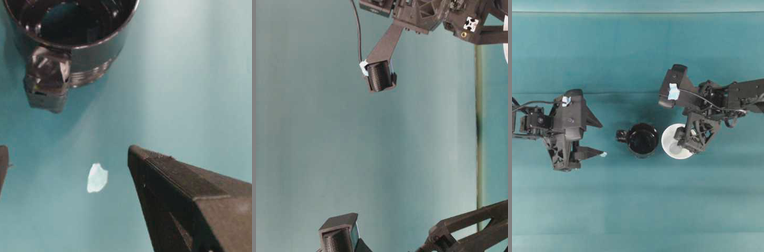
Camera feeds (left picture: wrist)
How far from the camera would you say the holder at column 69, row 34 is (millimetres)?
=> 249 mm or so.
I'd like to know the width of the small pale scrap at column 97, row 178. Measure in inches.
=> Approximately 0.5 in.
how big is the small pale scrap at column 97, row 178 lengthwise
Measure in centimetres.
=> About 1.9 cm, I think.
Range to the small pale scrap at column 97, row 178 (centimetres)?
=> Approximately 23.4 cm.
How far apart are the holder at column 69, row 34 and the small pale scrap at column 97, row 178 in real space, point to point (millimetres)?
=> Roughly 99 mm in a straight line.
